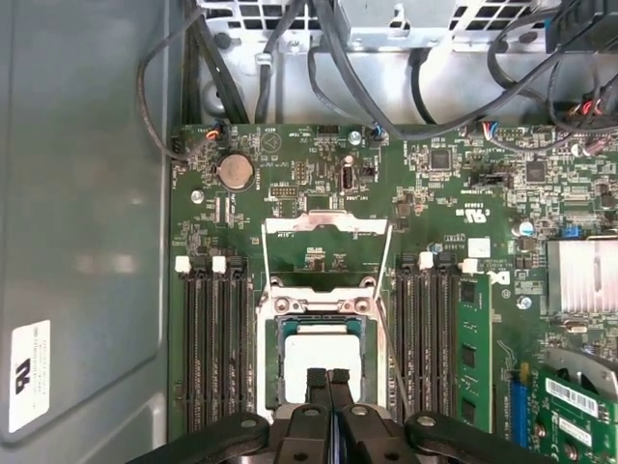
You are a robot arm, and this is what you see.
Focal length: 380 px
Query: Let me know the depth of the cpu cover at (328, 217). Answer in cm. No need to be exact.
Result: Approx. 22 centimetres
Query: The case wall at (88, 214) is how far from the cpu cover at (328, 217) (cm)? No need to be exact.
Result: Approx. 12 centimetres
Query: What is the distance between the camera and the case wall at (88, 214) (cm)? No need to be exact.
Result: Approx. 15 centimetres
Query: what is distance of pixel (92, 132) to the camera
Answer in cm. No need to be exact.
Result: Approx. 15 centimetres
